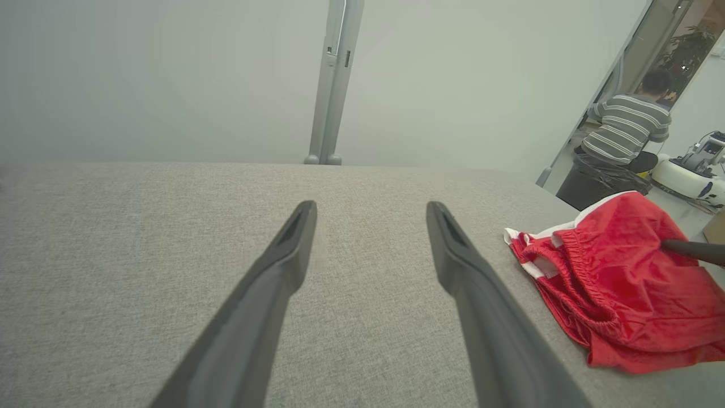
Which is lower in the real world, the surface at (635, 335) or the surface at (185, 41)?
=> The surface at (635, 335).
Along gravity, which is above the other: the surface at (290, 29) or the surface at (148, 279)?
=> The surface at (290, 29).
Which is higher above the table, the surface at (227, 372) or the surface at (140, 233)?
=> The surface at (227, 372).
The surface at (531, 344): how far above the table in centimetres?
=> Approx. 14.0 cm.
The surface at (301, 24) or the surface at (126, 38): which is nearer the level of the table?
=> The surface at (126, 38).
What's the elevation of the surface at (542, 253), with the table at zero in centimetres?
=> Approx. 2.8 cm.
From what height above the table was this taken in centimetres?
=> Approx. 18.6 cm.
